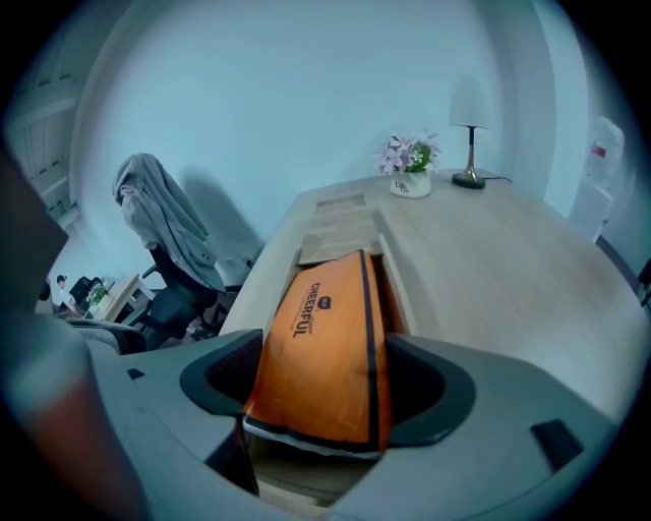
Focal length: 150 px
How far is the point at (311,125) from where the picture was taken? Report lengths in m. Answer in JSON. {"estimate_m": 0.552}
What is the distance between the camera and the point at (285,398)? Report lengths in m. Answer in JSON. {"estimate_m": 0.068}
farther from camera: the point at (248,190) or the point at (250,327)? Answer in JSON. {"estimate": "point at (248,190)"}
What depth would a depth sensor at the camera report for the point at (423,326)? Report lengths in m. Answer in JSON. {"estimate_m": 0.163}
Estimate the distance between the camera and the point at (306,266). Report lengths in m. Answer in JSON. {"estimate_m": 0.194}
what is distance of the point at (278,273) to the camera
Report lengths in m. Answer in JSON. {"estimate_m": 0.305}
